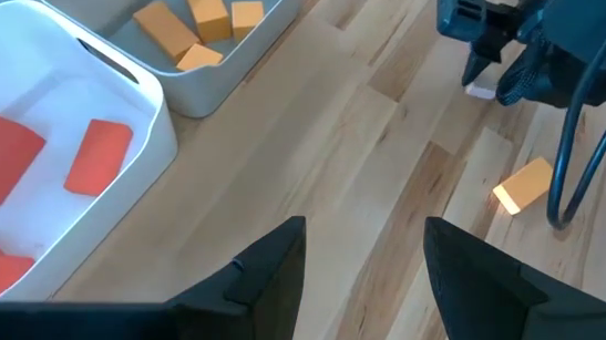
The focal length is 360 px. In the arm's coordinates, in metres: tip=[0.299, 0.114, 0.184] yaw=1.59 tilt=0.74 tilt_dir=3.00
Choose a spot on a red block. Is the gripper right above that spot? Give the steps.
Red block: at (11, 145)
Going straight down, the gripper lands at: (317, 286)
Gap right in the picture ≈ -0.241 m
Gap up in the picture ≈ 0.099 m
Picture right, in the arm's axes = (cos(yaw), sin(yaw)) = (cos(1.59), sin(1.59)) = (-0.019, 1.000)
Picture up, in the arm's axes = (-sin(yaw), cos(yaw)) = (-1.000, -0.019)
Move = gap right × picture right + gap up × picture up = -0.241 × (-0.019, 1.000) + 0.099 × (-1.000, -0.019) = (-0.094, -0.243) m
Target = tip + move = (0.299, 0.114) + (-0.094, -0.243) = (0.205, -0.129) m
Distance to move = √((-0.094)² + (-0.243)²) = 0.261 m
Lined up (within 0.02 m)? 0.261 ≥ 0.02, so no
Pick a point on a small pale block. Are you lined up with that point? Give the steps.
Small pale block: at (248, 10)
Going straight down, the gripper lands at: (317, 286)
Gap right in the picture ≈ -0.073 m
Gap up in the picture ≈ 0.243 m
Picture right, in the arm's axes = (cos(yaw), sin(yaw)) = (cos(1.59), sin(1.59)) = (-0.019, 1.000)
Picture up, in the arm's axes = (-sin(yaw), cos(yaw)) = (-1.000, -0.019)
Move = gap right × picture right + gap up × picture up = -0.073 × (-0.019, 1.000) + 0.243 × (-1.000, -0.019) = (-0.242, -0.078) m
Target = tip + move = (0.299, 0.114) + (-0.242, -0.078) = (0.057, 0.036) m
Distance to move = √((-0.242)² + (-0.078)²) = 0.254 m
Lined up (within 0.02 m)? 0.254 ≥ 0.02, so no
